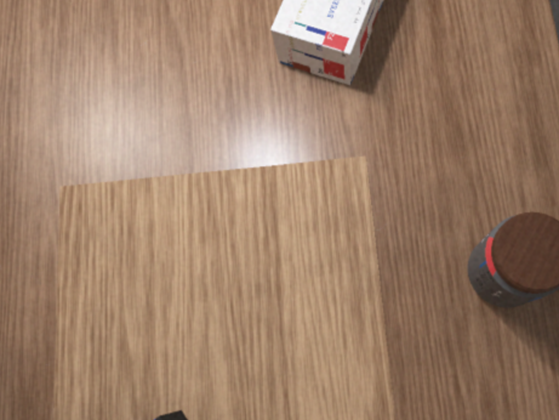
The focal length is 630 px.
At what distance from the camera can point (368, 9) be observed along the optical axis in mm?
590

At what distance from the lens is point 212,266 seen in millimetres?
617

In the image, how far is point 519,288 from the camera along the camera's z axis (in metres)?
0.478

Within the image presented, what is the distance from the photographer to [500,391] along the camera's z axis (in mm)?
560

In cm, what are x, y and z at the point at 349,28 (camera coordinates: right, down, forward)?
(6.7, -17.1, 58.6)

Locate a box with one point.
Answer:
[332, 4]

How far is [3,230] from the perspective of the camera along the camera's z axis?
2.136 feet

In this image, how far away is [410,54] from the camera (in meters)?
0.648

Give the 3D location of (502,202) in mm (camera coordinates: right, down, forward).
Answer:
(216, -8, 600)

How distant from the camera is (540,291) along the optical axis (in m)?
0.473

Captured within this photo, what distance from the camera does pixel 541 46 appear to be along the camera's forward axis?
63.4 centimetres

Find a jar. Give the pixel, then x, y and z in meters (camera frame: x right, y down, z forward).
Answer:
(522,260), at (0.187, 0.039, 0.479)
